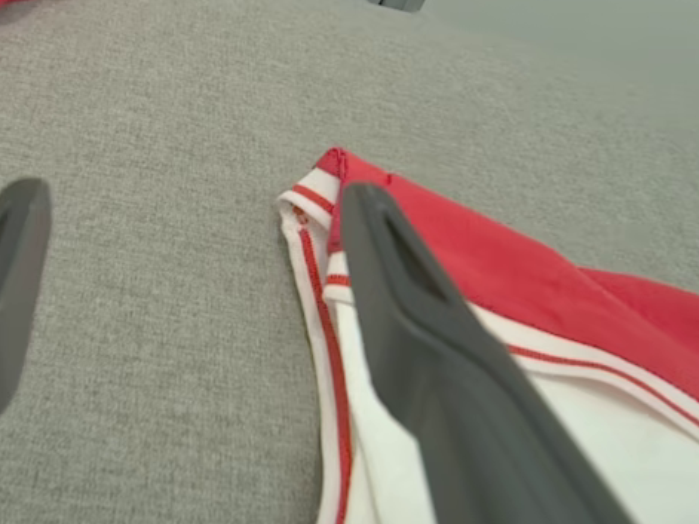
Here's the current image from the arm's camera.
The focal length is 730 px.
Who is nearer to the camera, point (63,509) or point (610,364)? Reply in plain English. In this photo, of point (63,509) and point (610,364), the one closer to the camera is point (63,509).
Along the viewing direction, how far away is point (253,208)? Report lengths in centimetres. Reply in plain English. From the lens, point (253,208) is about 25.1 cm away.
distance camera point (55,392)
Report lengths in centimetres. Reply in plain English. The z-distance from the camera to point (55,392) is 18.1 cm.
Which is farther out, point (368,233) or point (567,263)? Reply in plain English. Checking point (368,233) against point (567,263), the farther from the camera turns out to be point (567,263).
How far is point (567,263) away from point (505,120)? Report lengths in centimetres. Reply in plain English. The 3D distance between point (567,263) and point (505,120) comes to 10.9 cm.
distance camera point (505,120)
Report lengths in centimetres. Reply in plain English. Point (505,120) has a depth from the camera of 36.0 cm.
